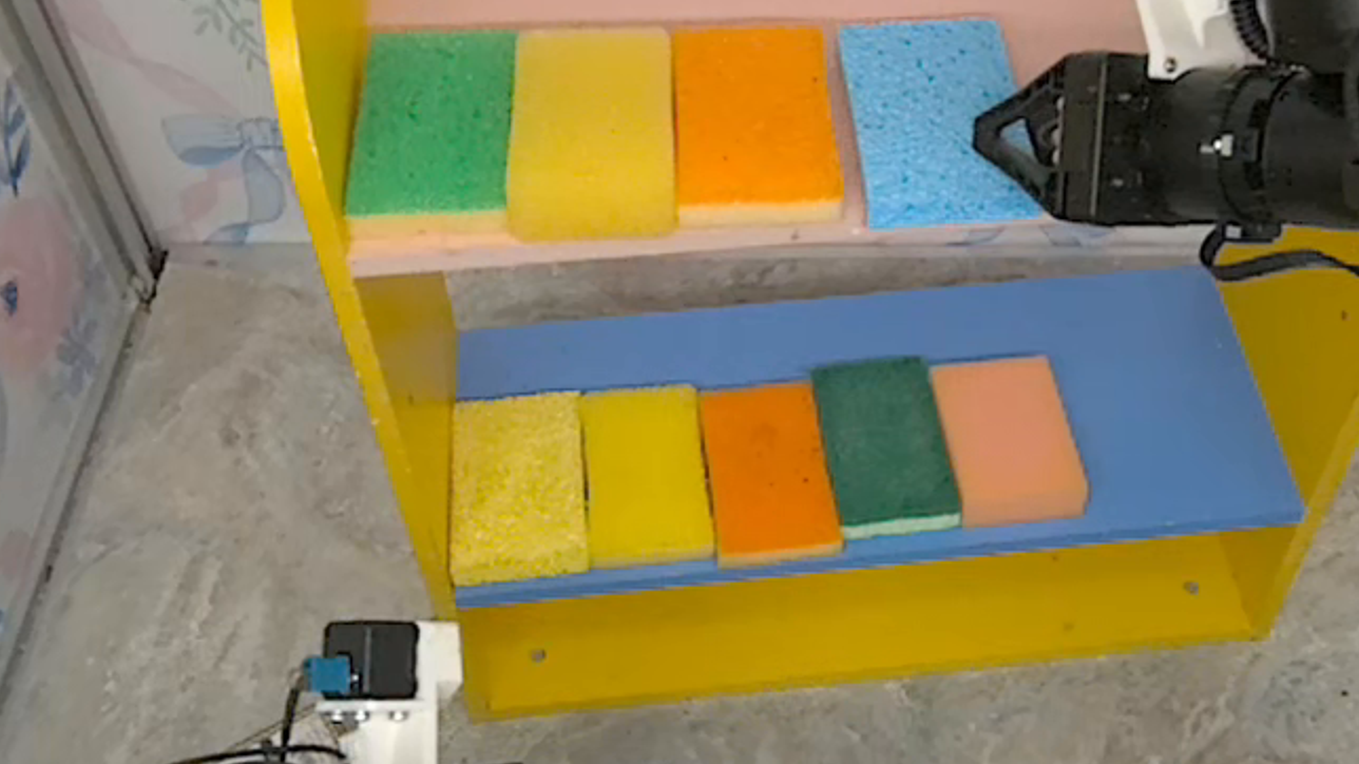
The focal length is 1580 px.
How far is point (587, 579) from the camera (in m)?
0.876
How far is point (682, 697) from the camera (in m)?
0.993
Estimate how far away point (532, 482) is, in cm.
90.1
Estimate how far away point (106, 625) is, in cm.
103.0
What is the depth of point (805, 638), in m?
1.012
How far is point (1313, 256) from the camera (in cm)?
56.2
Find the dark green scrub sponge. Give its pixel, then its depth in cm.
(881, 421), 92.4 cm
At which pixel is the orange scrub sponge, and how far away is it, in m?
(764, 459), 0.910 m
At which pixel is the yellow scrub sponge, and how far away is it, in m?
(648, 448), 0.917 m
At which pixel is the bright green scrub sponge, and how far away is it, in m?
(429, 121), 0.687 m
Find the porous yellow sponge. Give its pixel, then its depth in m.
(518, 459), 0.911 m
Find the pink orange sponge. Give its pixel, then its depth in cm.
(1013, 452), 91.1 cm
